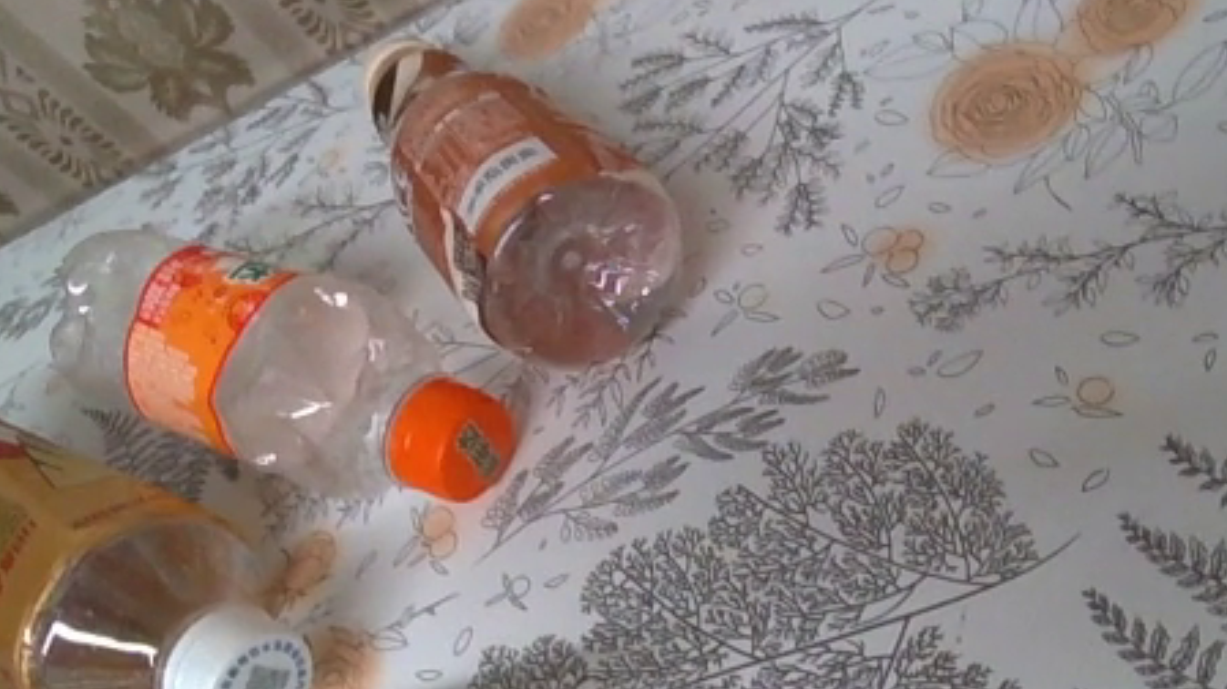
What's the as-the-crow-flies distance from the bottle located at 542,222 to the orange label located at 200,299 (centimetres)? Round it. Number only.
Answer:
11
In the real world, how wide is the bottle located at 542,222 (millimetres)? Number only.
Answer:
51
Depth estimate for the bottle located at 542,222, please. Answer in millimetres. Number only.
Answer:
250
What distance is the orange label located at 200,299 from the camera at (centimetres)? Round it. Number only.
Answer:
30
